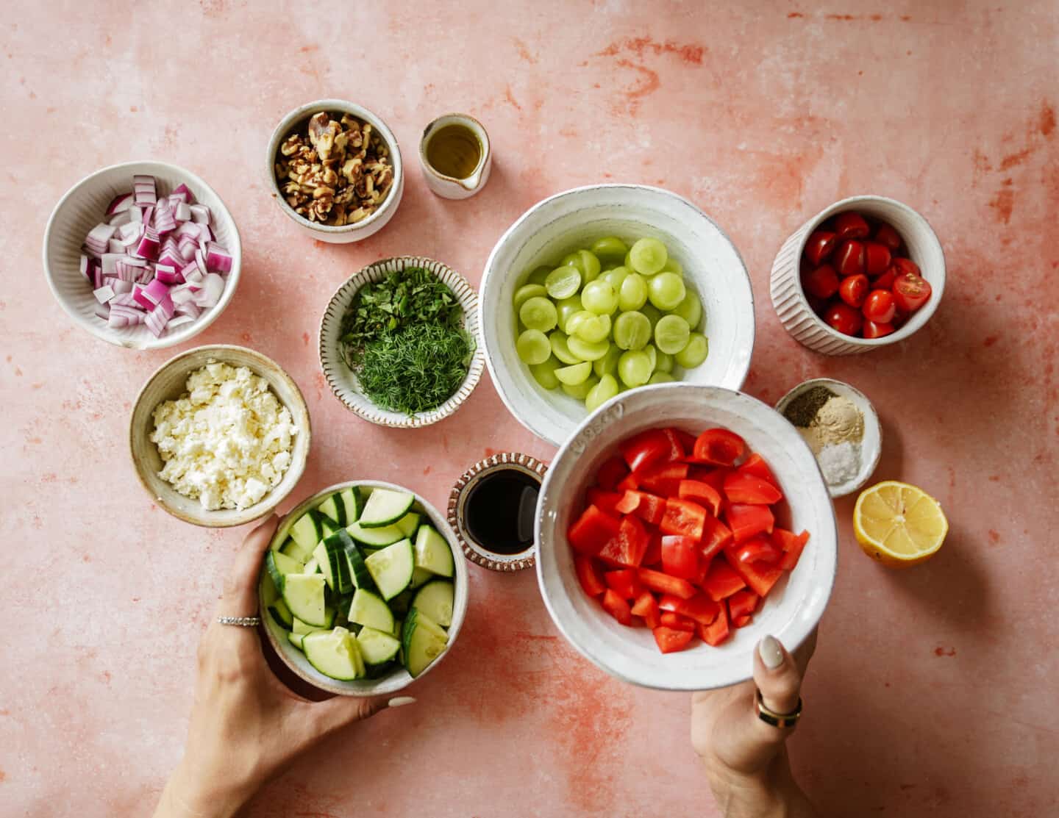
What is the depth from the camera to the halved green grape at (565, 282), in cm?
54.8
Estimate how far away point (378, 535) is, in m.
0.551
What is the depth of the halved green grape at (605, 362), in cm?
55.3
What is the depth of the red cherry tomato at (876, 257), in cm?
57.1
